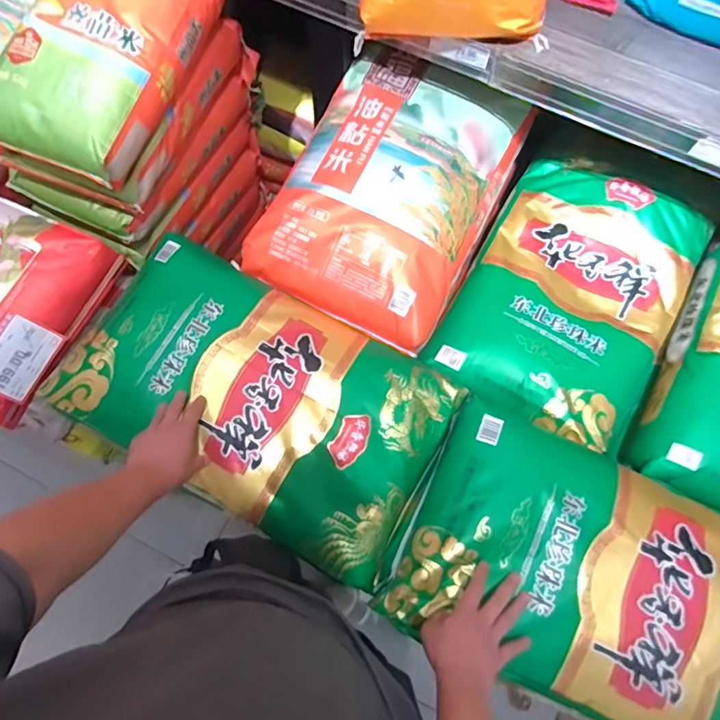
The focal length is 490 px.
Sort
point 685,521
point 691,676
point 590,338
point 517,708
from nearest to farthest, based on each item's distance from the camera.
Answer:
point 691,676 → point 685,521 → point 590,338 → point 517,708

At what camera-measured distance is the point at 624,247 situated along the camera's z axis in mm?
926

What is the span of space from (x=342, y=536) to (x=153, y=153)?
2.406 ft

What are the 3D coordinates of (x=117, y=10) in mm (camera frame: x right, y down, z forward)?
(-393, -564, 801)

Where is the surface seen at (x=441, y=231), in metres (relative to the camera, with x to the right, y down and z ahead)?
(0.139, -0.220, 0.848)

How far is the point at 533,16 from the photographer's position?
0.74m

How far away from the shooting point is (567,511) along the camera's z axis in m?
0.72

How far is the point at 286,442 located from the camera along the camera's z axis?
2.507 feet

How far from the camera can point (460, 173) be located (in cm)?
88.0

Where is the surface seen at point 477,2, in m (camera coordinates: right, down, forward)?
(0.164, -0.501, 0.705)

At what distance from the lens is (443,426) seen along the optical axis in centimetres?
82.1

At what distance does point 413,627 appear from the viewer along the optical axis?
71.1 cm

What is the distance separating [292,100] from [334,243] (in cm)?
58.7

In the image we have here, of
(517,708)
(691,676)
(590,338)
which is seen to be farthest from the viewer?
(517,708)

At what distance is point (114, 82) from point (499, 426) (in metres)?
0.83

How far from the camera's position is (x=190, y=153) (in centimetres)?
98.7

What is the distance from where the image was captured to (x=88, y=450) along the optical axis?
42.35 inches

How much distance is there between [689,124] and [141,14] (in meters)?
0.87

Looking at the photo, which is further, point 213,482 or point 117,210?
point 117,210

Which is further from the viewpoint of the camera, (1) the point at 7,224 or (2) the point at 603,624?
(1) the point at 7,224

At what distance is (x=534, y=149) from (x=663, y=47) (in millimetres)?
308

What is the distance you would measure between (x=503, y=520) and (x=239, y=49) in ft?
3.35
